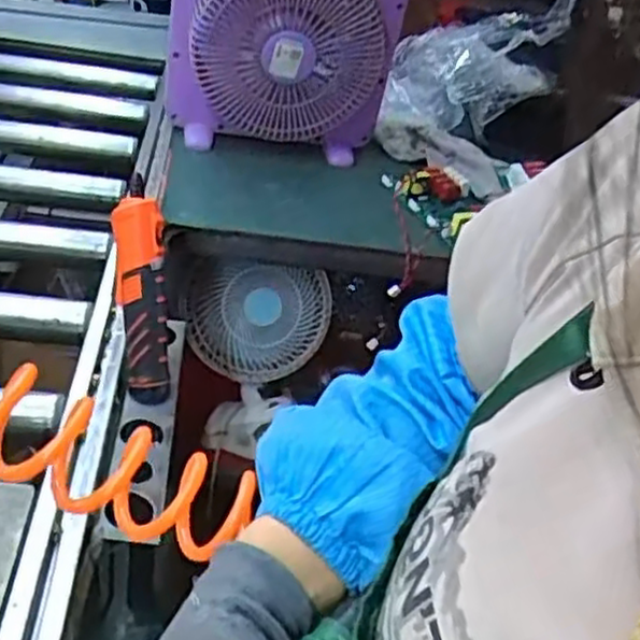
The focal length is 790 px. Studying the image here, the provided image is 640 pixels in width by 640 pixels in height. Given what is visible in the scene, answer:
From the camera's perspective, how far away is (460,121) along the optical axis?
122.6 cm

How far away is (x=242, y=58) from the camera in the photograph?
1029 millimetres

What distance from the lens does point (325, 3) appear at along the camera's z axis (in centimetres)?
101.5

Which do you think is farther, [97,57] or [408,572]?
[97,57]

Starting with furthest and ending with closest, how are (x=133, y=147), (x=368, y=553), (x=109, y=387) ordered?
(x=133, y=147) > (x=109, y=387) > (x=368, y=553)

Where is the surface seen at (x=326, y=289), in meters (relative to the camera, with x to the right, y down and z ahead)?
(0.009, -0.043, 1.117)

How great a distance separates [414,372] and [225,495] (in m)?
0.82

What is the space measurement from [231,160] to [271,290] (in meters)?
0.19

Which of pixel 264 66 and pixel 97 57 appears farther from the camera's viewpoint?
pixel 97 57

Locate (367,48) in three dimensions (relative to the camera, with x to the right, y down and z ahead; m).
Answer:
(0.065, -0.369, 1.066)

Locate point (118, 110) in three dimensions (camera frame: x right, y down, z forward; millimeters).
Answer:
(-333, -347, 1281)

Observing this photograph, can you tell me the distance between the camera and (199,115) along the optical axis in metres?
1.12

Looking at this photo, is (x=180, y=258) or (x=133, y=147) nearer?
(x=180, y=258)

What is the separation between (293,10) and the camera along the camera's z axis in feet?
3.28

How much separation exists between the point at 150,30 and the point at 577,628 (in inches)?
60.05

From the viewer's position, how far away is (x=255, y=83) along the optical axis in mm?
1053

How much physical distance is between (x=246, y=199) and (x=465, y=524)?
0.79 meters

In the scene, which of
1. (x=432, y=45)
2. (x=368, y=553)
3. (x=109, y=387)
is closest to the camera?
(x=368, y=553)

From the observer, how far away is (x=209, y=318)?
1.09 meters

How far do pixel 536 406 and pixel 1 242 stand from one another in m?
0.80

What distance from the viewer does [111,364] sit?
743mm

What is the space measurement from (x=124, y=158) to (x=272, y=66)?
11.84 inches

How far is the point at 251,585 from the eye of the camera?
36.7cm
